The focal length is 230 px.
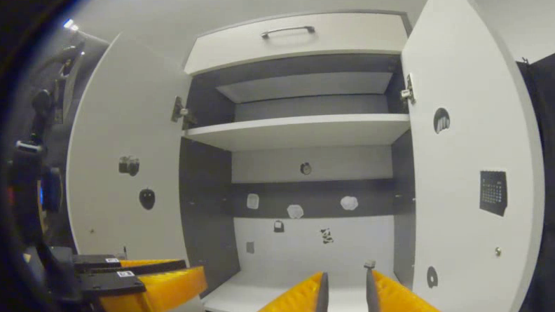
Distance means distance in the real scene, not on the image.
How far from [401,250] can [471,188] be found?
1.116 ft

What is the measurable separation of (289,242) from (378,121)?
399 mm

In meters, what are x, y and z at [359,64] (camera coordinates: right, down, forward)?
(0.153, -0.218, 0.405)

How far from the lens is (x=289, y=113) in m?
0.604

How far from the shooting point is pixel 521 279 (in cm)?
5.6

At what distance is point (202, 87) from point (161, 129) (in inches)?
6.83

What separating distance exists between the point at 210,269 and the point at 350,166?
0.446 meters

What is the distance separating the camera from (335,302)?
369 mm

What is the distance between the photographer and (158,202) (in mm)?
349

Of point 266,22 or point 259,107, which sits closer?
point 266,22

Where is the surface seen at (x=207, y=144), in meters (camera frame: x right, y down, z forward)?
(-0.168, -0.032, 0.514)

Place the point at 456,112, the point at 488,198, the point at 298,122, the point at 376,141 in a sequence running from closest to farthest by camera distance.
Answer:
the point at 488,198 < the point at 456,112 < the point at 298,122 < the point at 376,141

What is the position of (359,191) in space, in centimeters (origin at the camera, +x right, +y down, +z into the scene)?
(19.7, 9.9, 51.1)

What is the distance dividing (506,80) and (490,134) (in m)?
0.054

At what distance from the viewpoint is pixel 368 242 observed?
481 millimetres

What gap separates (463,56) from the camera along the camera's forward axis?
0.141 m

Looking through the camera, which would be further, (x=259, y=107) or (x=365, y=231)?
(x=259, y=107)

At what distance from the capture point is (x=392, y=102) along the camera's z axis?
0.463m

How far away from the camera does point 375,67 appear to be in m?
0.406

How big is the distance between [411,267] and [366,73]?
1.561 feet

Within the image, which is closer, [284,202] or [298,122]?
[298,122]

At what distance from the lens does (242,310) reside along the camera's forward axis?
36.1 cm

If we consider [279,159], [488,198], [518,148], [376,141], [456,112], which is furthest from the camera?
[279,159]
